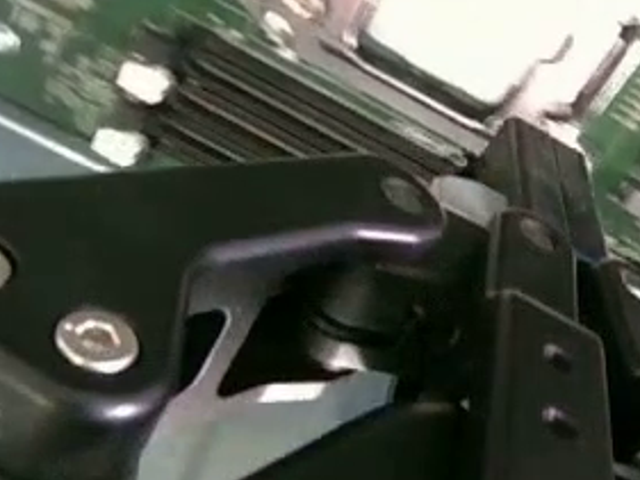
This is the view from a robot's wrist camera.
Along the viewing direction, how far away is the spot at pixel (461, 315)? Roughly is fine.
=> roughly 11 centimetres
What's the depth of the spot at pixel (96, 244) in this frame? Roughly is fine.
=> roughly 9 centimetres
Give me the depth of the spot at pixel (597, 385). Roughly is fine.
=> roughly 9 centimetres
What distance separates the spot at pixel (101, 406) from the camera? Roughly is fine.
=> roughly 7 centimetres
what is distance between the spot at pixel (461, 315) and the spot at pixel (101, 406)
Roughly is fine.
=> roughly 5 centimetres
